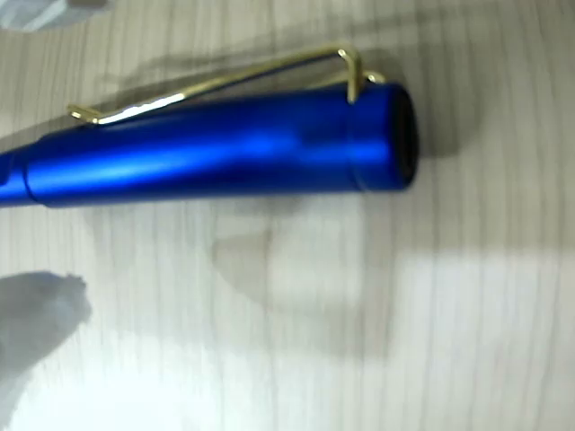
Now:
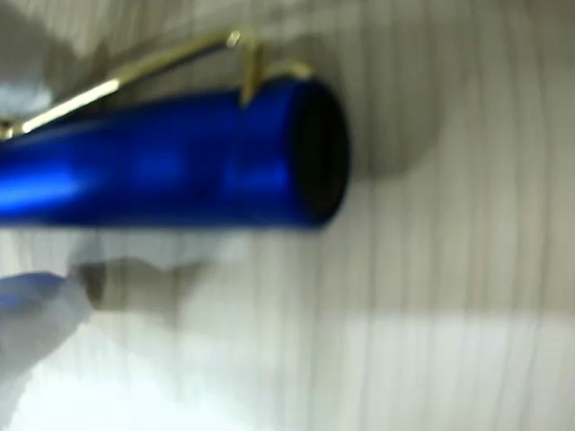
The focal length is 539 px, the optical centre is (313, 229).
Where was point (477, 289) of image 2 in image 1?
[513, 233]
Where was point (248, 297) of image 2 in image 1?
[335, 252]
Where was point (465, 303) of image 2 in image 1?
[505, 244]
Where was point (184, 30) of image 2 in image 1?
[269, 41]
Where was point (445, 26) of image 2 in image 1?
[482, 45]
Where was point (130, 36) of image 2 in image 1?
[215, 43]
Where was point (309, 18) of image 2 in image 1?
[378, 36]
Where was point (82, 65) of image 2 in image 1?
[164, 67]
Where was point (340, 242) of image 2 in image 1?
[410, 204]
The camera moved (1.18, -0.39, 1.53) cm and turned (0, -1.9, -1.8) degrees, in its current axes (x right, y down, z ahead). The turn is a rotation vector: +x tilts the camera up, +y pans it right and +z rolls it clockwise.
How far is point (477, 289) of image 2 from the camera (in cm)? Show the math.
In image 1: (513, 233)
Lens distortion: too large to triangulate
Depth by eye ≈ 4.4 cm
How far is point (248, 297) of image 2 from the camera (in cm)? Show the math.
In image 1: (335, 252)
Lens distortion: small
With the camera's turn undone = (335, 252) rotated by (0, 1.9, 1.8) degrees = (352, 253)
Parallax in x = 352 − 248 = 104 px
Pixels from centre = 352 − 313 = 39 px
Depth = (focal length × move right − pixels from centre × move ahead) / parallax = (539 × 1.18 − 39 × 1.53) / 104 = (636.02 − 59.67) / 104 = 576.35 / 104 = 5.5 cm
